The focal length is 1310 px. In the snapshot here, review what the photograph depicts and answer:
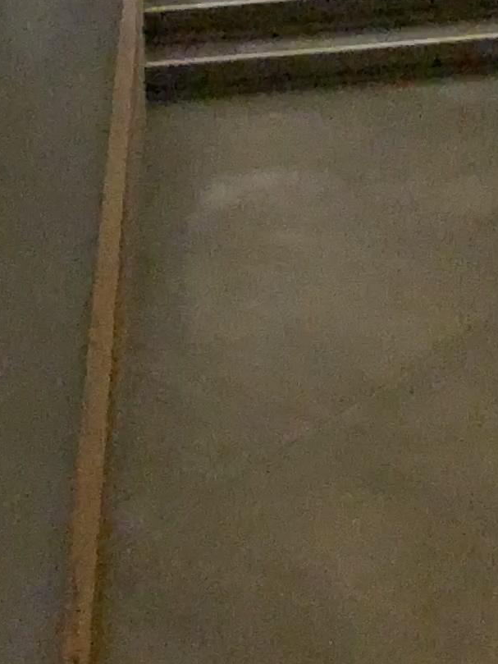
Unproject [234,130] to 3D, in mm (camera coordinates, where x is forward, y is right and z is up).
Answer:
(4824, -54, 741)

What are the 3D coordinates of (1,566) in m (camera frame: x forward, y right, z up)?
(2.37, -0.45, -0.43)

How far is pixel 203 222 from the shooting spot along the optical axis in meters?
4.00

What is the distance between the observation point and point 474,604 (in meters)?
2.30

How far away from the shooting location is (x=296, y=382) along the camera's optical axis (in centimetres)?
306

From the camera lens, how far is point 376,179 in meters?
4.25

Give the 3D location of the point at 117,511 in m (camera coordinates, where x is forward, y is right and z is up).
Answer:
(2.61, -0.26, -0.36)

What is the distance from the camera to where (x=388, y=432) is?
2837 millimetres

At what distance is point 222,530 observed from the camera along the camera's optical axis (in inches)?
100.0

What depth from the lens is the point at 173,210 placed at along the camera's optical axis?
162 inches

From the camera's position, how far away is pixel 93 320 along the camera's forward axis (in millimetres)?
3087

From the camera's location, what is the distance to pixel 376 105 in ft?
16.4
